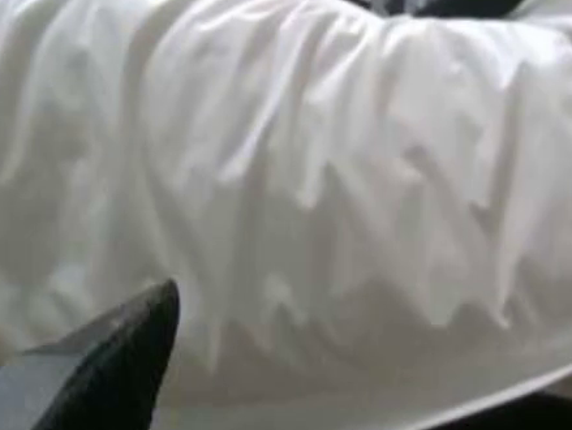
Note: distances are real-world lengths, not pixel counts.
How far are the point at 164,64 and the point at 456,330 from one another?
23.5 centimetres

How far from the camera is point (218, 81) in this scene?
445mm

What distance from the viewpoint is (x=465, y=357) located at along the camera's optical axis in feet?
1.316

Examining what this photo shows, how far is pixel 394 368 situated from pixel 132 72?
0.749 feet

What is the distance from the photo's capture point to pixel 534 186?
0.395 m

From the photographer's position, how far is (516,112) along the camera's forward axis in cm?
41.2

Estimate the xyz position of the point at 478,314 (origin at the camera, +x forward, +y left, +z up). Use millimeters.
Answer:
(396, -125, -48)

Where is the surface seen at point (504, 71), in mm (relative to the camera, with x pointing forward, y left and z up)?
(427, -151, 75)

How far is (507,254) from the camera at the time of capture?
0.392 m

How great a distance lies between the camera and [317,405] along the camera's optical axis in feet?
1.412

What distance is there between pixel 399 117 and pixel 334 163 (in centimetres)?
4.9

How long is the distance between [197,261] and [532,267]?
21.8 centimetres

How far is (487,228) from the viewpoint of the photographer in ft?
1.300

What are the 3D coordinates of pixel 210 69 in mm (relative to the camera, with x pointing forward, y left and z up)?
(448, 47, 72)

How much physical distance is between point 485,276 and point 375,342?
0.078 m

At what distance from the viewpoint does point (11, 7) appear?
47.6 centimetres

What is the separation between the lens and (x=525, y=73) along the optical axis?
42.4 cm

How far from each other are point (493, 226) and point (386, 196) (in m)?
0.071
